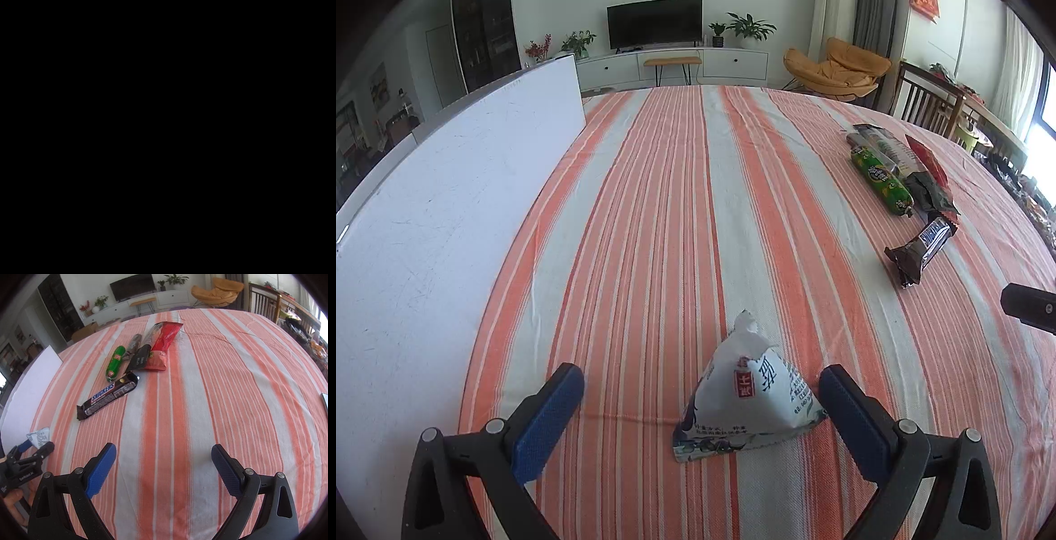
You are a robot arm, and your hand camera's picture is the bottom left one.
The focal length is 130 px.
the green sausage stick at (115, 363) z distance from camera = 0.203 m
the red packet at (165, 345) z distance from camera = 0.192 m
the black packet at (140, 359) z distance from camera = 0.180 m
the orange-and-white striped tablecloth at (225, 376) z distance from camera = 0.160 m
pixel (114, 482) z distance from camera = 0.118 m
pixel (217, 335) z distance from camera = 0.218 m
